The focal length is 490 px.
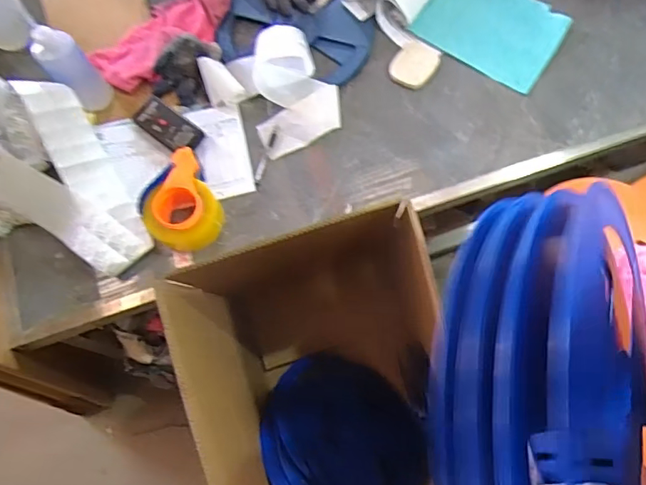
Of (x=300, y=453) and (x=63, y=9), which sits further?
(x=63, y=9)

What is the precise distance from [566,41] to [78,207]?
1.027m

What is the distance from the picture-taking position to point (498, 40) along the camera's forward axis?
41.24 inches

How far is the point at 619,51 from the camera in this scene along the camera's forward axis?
101.6cm

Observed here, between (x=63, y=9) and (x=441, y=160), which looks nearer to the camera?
(x=441, y=160)

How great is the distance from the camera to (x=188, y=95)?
1.107 metres

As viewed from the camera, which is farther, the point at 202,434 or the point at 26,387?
the point at 26,387

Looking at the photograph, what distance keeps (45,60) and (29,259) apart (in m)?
0.370

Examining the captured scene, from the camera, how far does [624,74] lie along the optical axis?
3.273ft

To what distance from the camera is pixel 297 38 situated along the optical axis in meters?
1.068

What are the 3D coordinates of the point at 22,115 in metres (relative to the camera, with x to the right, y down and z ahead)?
(-0.548, -0.227, 1.062)

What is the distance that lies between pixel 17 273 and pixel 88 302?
139mm

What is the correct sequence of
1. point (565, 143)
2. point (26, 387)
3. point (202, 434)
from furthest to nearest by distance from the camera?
point (26, 387) > point (565, 143) > point (202, 434)

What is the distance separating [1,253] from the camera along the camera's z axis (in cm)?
102.8

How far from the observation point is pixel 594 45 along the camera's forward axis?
1.029 meters

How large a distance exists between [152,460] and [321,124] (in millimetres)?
1076

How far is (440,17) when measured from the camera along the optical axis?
3.570 ft

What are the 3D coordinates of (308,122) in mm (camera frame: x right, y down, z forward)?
(-20, -240, 1058)

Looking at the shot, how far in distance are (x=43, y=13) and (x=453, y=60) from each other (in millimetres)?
919

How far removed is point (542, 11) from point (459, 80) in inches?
10.05

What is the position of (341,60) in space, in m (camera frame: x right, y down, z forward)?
(0.050, -0.379, 1.100)

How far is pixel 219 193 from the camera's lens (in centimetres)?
102.2

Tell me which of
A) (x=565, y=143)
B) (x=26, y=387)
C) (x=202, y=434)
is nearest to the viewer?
(x=202, y=434)
